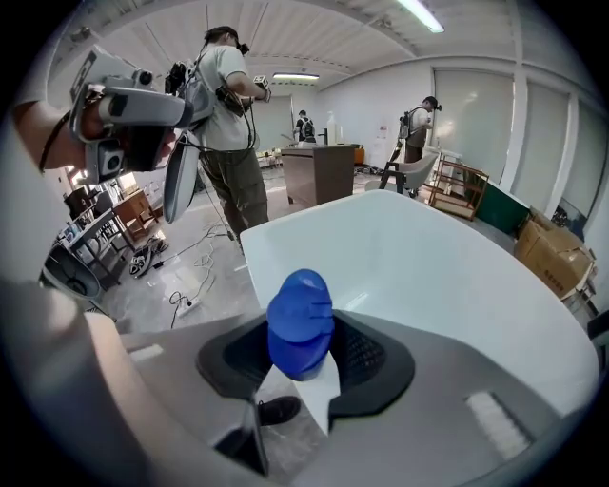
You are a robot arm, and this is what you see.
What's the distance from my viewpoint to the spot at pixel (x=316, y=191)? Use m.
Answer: Estimated at 1.296m.
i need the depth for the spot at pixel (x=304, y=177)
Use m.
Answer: Roughly 1.386m.
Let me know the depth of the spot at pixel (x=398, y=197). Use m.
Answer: 0.635m or so.
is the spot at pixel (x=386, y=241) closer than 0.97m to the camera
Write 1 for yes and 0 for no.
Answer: 1
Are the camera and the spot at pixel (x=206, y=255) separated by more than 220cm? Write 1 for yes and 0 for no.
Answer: 0
